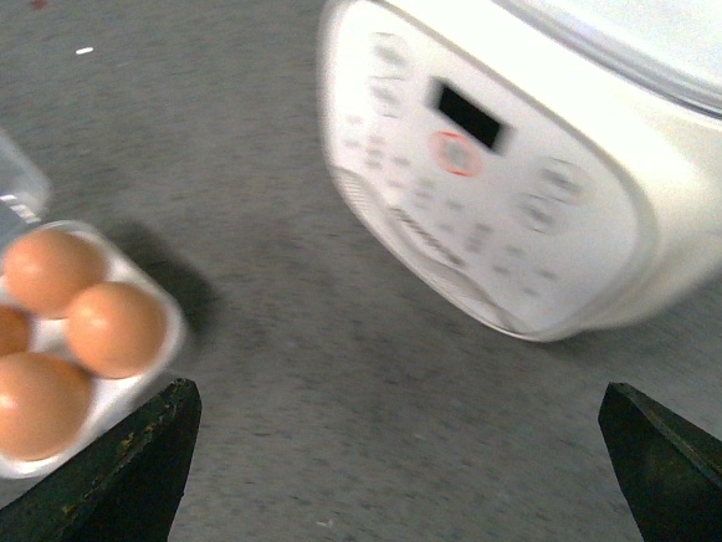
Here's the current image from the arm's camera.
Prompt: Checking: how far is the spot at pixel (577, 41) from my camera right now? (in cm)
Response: 13.2cm

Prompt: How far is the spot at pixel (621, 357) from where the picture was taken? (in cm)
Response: 26.8cm

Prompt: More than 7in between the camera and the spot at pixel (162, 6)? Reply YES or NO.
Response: YES

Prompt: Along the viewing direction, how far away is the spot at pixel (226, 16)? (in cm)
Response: 38.2cm

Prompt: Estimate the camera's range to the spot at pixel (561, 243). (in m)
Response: 0.172m

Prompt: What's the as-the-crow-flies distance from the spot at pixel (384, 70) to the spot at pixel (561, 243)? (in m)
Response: 0.088m

